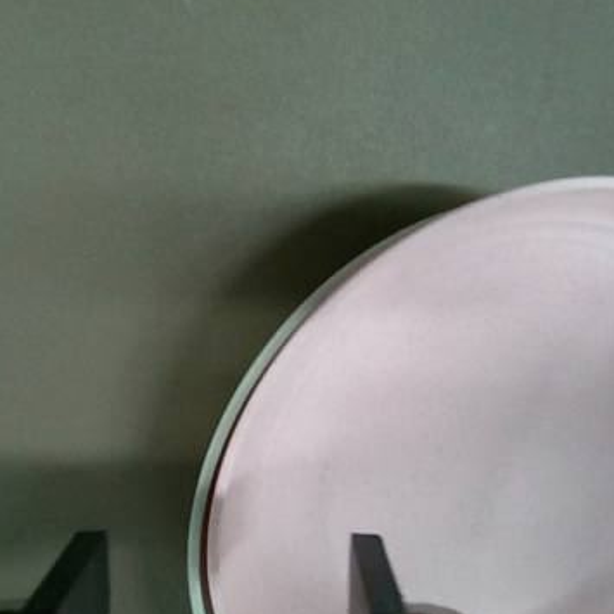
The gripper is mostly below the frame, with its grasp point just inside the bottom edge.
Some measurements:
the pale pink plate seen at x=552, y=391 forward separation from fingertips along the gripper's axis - 5.6 centimeters
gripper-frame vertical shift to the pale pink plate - Up by 4.1 centimeters
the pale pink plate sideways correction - Right by 10.2 centimeters
